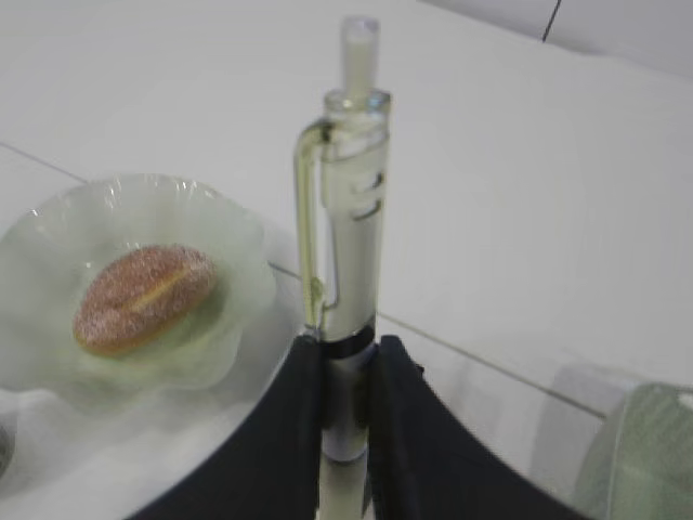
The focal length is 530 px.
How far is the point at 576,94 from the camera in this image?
0.74 meters

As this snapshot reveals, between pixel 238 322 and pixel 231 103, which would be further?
pixel 231 103

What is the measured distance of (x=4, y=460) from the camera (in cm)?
36.0

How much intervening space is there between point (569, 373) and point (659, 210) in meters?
0.26

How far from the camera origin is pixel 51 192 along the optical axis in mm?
530

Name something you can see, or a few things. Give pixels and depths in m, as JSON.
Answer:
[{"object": "pen", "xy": [350, 218], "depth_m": 0.098}]

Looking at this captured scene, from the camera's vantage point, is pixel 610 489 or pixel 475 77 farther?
pixel 475 77

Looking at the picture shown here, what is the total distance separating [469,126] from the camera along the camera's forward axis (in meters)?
0.68

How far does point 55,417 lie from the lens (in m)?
0.39

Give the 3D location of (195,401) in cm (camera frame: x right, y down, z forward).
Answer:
(-11.9, 12.6, 41.4)

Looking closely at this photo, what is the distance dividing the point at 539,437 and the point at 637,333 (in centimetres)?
15.6

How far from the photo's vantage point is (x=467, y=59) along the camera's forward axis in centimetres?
77.3

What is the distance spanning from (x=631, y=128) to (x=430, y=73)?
0.28 metres

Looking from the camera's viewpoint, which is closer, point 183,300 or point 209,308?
point 183,300

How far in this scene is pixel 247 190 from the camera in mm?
563

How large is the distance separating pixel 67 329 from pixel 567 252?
0.47m

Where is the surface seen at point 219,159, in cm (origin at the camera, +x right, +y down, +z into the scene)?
(-14.3, -8.8, 58.8)

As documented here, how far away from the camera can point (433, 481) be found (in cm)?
6.7
